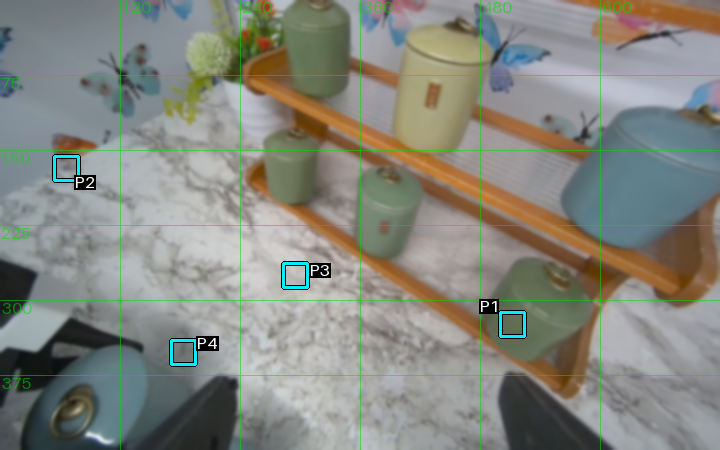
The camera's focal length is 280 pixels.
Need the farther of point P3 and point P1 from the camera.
Point P3
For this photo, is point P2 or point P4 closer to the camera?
Point P4
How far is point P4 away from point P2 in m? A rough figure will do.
Approximately 0.41 meters
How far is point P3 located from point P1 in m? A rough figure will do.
Approximately 0.26 meters
